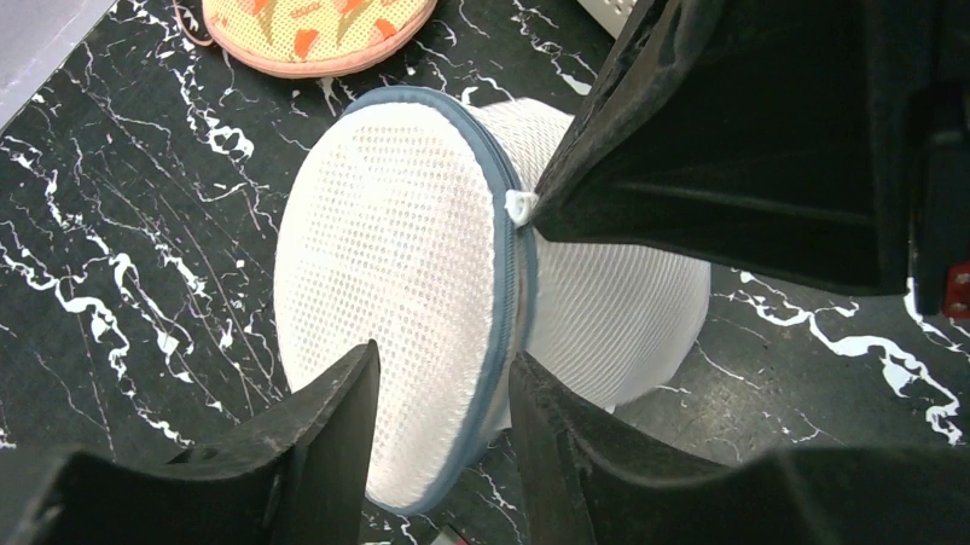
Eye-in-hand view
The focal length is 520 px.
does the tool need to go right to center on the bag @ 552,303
yes
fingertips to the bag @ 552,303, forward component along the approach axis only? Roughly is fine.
3 centimetres from the fingertips.
